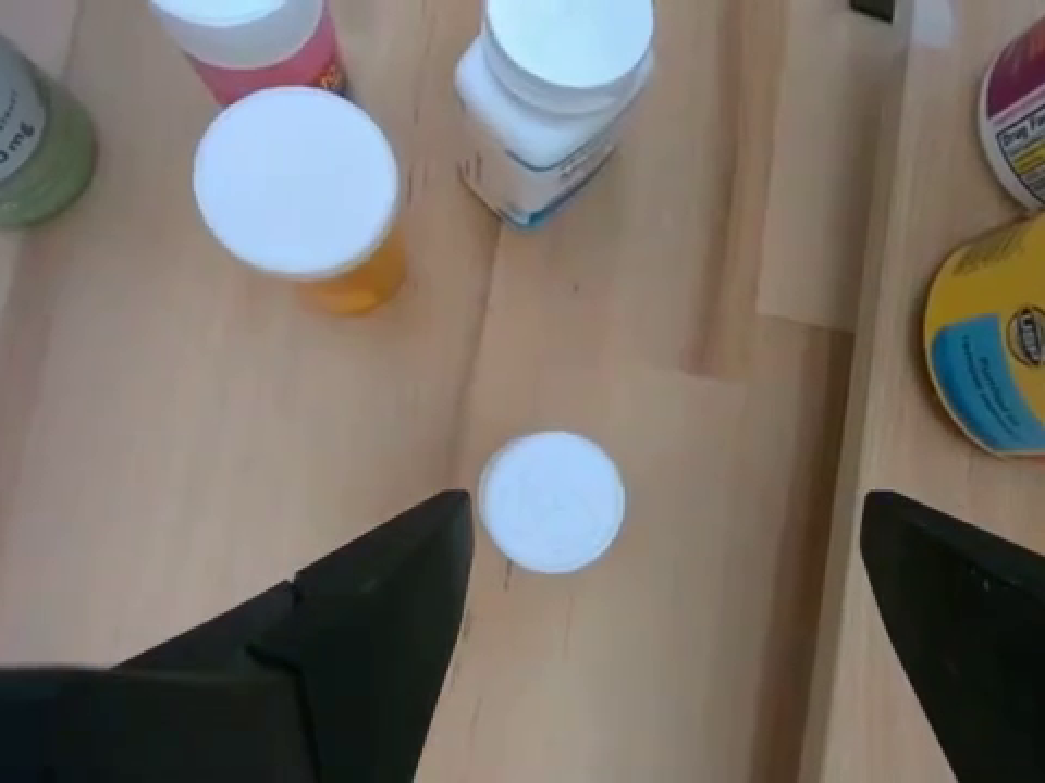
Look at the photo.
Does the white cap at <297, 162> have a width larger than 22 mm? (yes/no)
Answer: yes
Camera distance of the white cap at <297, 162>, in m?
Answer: 0.161 m
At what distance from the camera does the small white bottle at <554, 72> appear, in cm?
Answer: 16.0 cm
